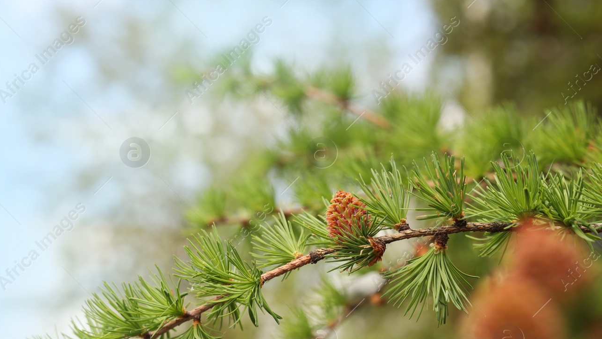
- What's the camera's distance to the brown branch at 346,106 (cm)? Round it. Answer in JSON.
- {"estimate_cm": 25}
